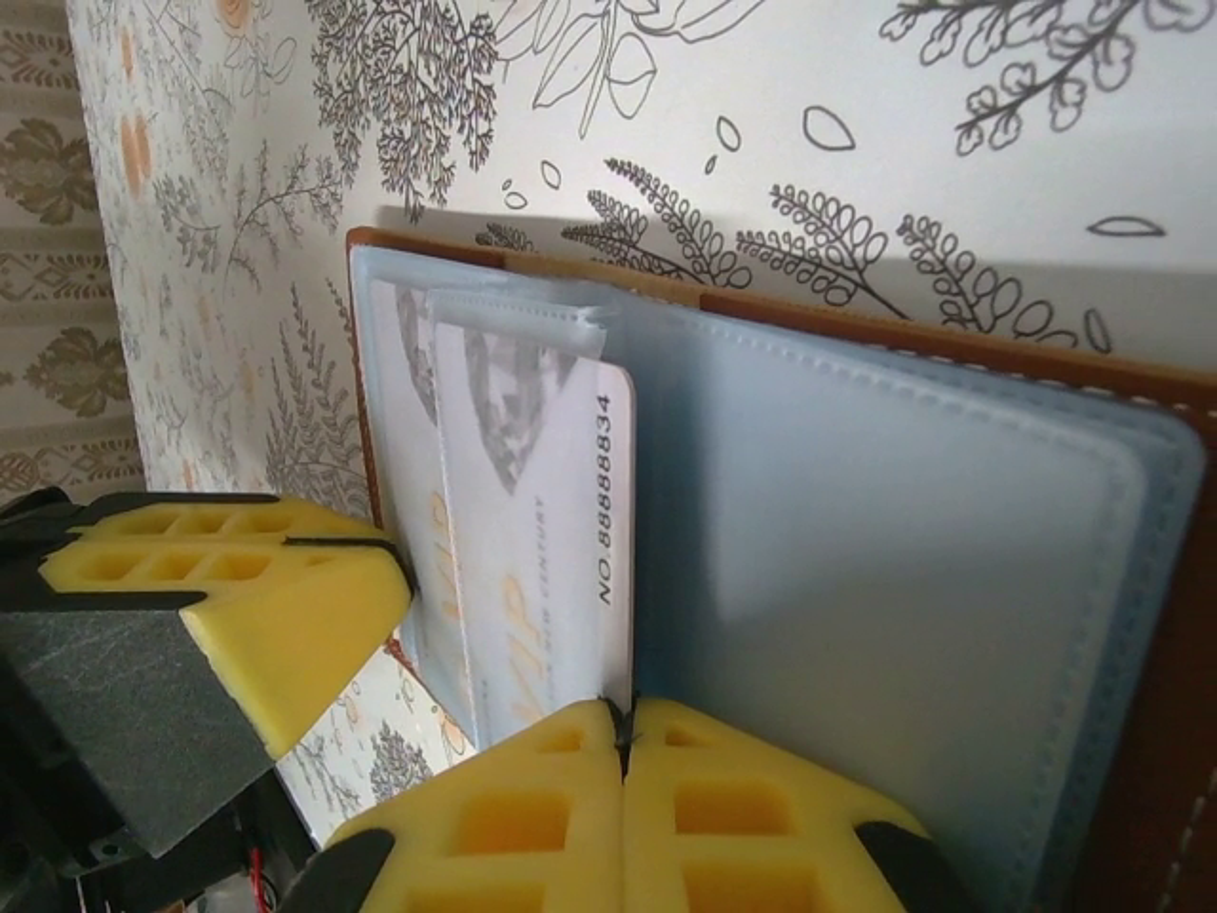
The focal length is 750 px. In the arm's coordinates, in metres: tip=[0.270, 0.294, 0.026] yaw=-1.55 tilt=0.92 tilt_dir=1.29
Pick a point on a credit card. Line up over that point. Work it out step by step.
Credit card: at (535, 417)
Spot straight below the gripper: (709, 697)
Gap right in the picture ~ -0.014 m
Gap up in the picture ~ 0.039 m
Picture right, in the arm's axes = (cos(yaw), sin(yaw)) = (cos(-1.55), sin(-1.55)) = (0.021, -1.000)
Picture up, in the arm's axes = (-sin(yaw), cos(yaw)) = (1.000, 0.021)
Move = gap right * picture right + gap up * picture up = -0.014 * (0.021, -1.000) + 0.039 * (1.000, 0.021) = (0.039, 0.015) m
New position = tip + move = (0.270, 0.294) + (0.039, 0.015) = (0.309, 0.309) m
Distance to move = sqrt(0.039**2 + 0.015**2) = 0.042 m
Lined up before moving (within 0.02 m)? 0.042 >= 0.02, so no
